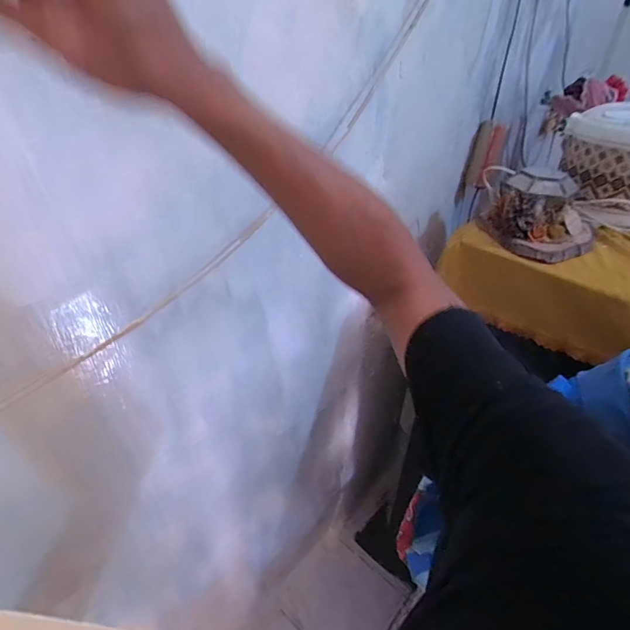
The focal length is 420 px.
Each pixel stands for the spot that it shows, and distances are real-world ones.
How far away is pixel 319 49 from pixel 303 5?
2.26 inches

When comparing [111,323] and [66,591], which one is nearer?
[111,323]

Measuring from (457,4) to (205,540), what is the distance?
1076 mm

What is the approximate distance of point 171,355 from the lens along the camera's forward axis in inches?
22.42

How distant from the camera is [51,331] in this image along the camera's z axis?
42.2 cm

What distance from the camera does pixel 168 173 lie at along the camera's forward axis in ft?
1.494

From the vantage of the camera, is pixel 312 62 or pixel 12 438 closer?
pixel 12 438

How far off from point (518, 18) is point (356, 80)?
50.6 cm

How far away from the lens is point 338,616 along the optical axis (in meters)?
1.269

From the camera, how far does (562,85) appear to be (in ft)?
3.461

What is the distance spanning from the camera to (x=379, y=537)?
1374mm

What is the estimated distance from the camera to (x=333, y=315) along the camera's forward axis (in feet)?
2.726

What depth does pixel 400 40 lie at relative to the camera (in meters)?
0.628

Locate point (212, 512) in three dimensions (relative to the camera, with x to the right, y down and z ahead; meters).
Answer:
(-0.198, 0.380, 0.814)

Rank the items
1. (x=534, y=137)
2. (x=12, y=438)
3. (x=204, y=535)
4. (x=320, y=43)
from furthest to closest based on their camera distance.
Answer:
(x=534, y=137), (x=204, y=535), (x=320, y=43), (x=12, y=438)

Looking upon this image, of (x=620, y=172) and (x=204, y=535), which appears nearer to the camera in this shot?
(x=620, y=172)

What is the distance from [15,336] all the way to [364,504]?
120.9 centimetres

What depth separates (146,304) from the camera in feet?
1.650

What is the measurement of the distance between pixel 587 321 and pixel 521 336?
11.6cm

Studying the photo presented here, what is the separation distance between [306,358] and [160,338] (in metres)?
0.336

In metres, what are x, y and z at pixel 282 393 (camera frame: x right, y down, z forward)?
(-0.063, 0.153, 0.821)

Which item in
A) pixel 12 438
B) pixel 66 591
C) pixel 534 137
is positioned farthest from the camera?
pixel 534 137

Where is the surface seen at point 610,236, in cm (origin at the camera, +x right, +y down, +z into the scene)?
(48.5, -12.9, 69.3)
